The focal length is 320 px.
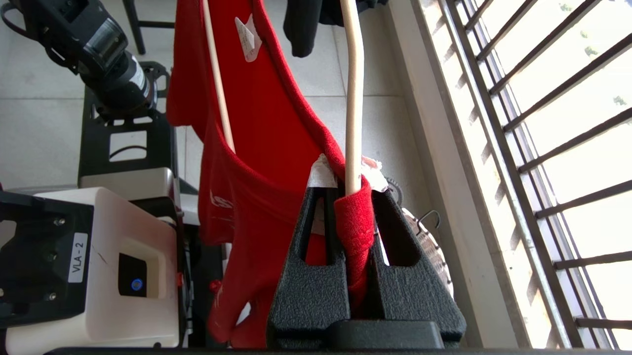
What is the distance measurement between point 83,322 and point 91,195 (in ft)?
0.33

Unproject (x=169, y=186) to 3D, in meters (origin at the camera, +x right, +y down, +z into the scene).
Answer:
(-0.274, 0.013, 0.598)

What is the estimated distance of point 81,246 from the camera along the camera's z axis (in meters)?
0.26

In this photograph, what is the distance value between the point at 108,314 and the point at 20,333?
0.175ft

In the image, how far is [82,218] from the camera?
0.860 ft

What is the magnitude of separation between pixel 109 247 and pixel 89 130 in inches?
15.34

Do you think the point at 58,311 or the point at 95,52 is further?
the point at 95,52

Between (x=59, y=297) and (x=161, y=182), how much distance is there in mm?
379

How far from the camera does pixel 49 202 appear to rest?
24.8cm

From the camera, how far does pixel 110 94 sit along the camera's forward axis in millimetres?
482

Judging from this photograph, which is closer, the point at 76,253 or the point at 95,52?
the point at 76,253

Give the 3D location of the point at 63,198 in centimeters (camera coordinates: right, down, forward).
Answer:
(-20.8, 1.6, 26.6)

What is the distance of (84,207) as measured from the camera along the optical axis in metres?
0.27

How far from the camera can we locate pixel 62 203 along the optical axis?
0.839 ft

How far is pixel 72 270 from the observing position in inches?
9.70

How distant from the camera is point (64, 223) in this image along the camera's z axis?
0.834ft

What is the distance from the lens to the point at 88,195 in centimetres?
27.6

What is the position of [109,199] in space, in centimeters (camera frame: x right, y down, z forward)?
(-19.1, 1.8, 29.7)

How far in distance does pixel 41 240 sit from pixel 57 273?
0.03m

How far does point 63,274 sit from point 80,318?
3.5 centimetres
